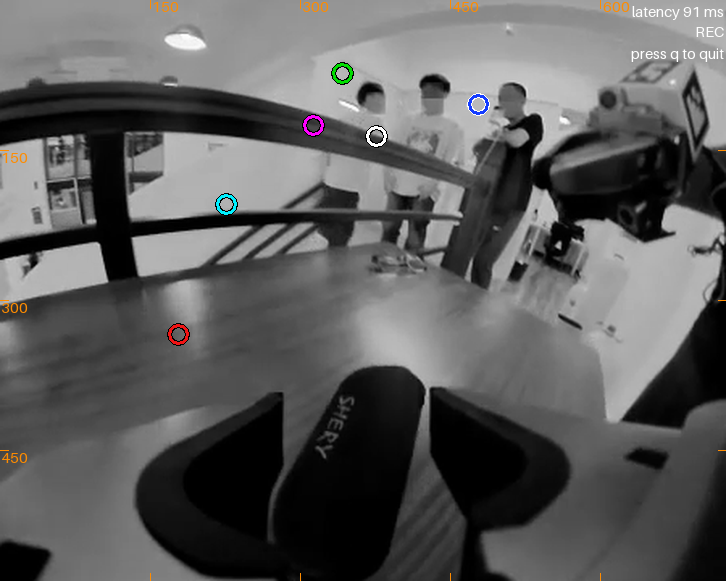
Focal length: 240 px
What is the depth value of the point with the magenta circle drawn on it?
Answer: 17.5in
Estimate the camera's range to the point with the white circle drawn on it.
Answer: 22.8in
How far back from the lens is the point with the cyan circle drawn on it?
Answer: 67.7in
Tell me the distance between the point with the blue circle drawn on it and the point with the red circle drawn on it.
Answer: 159.3in
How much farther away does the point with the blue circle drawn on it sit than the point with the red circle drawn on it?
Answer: 96.6in
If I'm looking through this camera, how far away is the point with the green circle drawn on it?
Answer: 107.9in
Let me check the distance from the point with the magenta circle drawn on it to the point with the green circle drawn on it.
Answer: 141.9in
